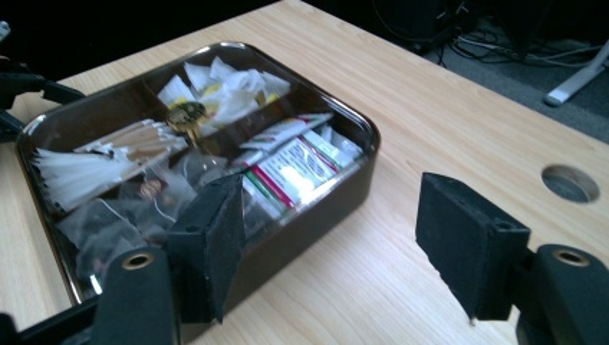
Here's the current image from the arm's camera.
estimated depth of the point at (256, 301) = 243 millimeters.
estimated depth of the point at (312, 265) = 260 millimeters.
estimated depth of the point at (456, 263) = 80 millimeters.
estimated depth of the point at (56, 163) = 272 millimeters.
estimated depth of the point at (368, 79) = 430 millimeters.
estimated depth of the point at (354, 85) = 423 millimeters.
